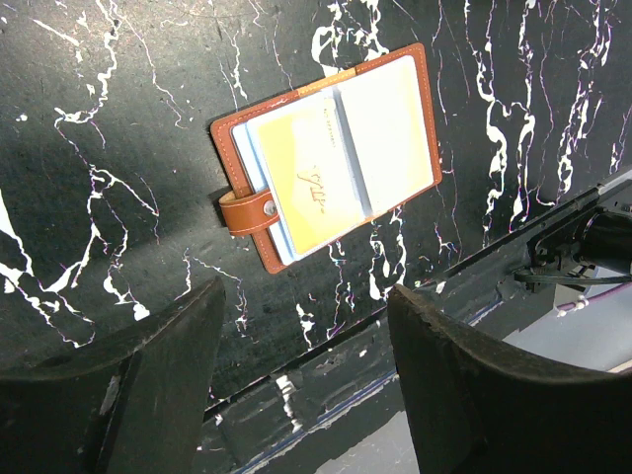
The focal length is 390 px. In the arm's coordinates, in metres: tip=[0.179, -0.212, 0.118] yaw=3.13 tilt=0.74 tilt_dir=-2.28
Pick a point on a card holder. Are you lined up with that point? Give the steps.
Card holder: pixel (244, 206)
Where the gripper would land if lowered vertically: (227, 228)
Gap right in the image ~ 0.008 m
Gap up in the image ~ 0.013 m
Image right, in the arm's axes = (cos(yaw), sin(yaw)) = (cos(3.13), sin(3.13)) = (-1.000, 0.012)
Image up, in the arm's axes = (-sin(yaw), cos(yaw)) = (-0.012, -1.000)
Move = gap right * image right + gap up * image up = 0.008 * (-1.000, 0.012) + 0.013 * (-0.012, -1.000) = (-0.008, -0.013) m
New position = tip + move = (0.179, -0.212) + (-0.008, -0.013) = (0.171, -0.225) m
Length of the move = sqrt((-0.008)**2 + (-0.013)**2) = 0.015 m
Lined up (within 0.02 m)? 0.015 < 0.02, so yes
